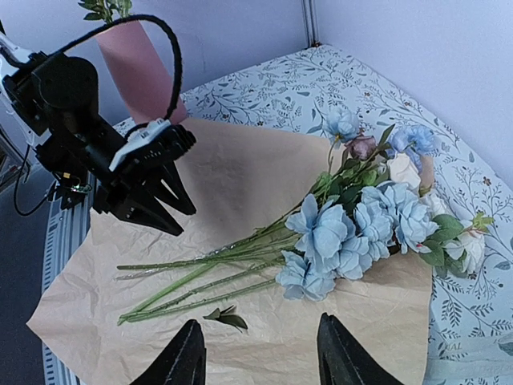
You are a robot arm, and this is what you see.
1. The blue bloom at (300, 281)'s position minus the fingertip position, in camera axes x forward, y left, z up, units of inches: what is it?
[8.0, -1.8, -2.0]
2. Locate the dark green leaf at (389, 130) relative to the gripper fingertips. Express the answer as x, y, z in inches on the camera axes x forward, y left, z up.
[10.5, -7.5, 5.5]
